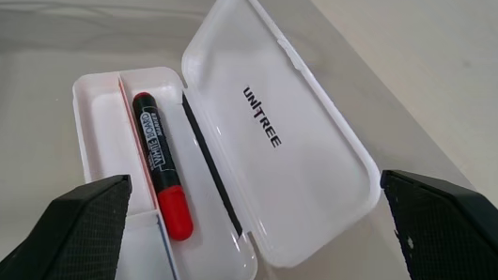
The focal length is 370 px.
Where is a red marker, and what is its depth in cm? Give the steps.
Location: (164, 178)
Endpoints: (150, 169), (173, 163)
Span in the image = √((173 - 150)² + (169 - 163)²) = 24 px
Real span ≈ 1.6 cm
Depth = focal length · real span / span in the image = 370 · 1.6 / 24 = 24.7 cm
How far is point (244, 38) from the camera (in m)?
0.262
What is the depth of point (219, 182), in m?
0.267
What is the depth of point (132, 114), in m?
0.299
